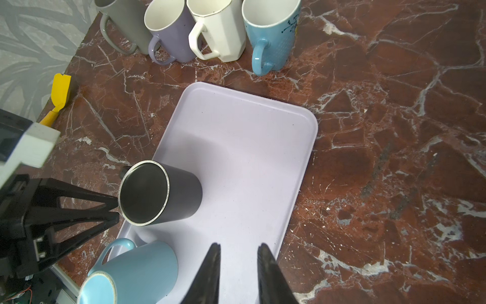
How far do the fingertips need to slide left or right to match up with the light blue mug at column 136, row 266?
13.1 cm to the left
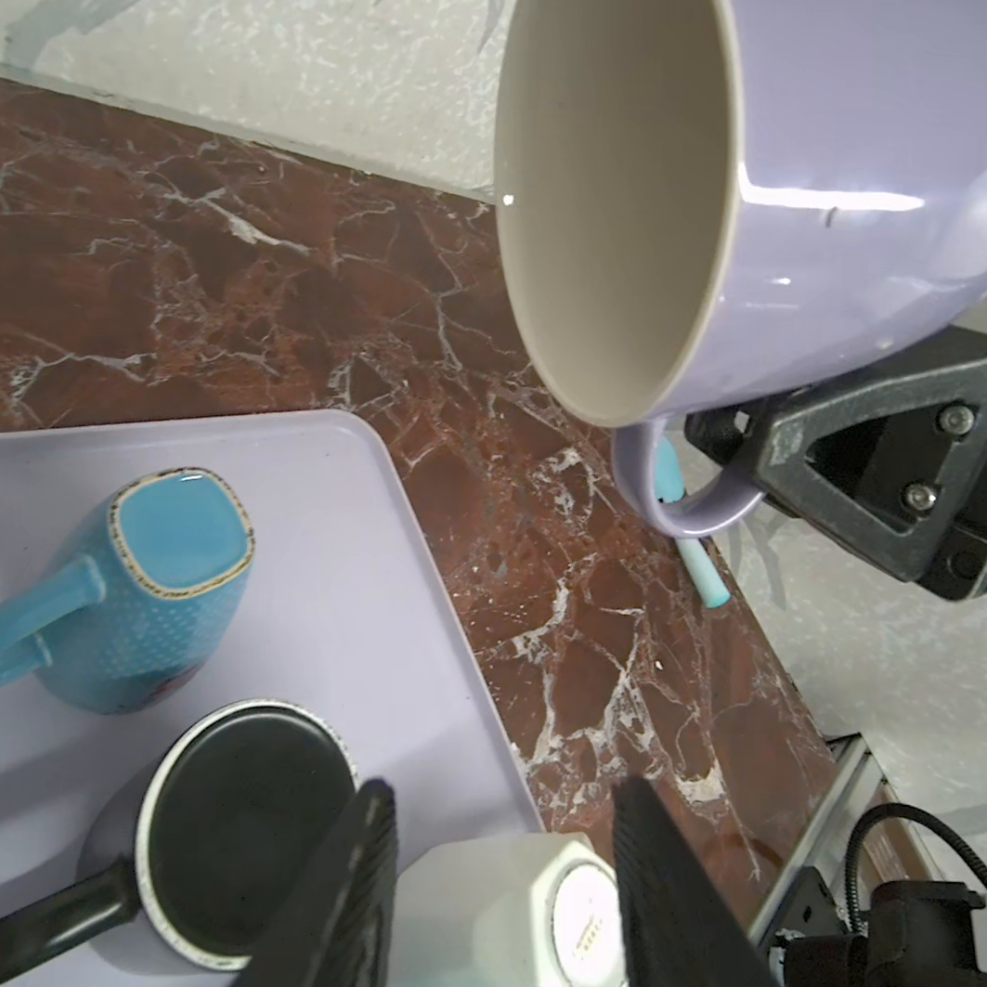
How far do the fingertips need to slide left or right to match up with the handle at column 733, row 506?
6.1 cm to the right
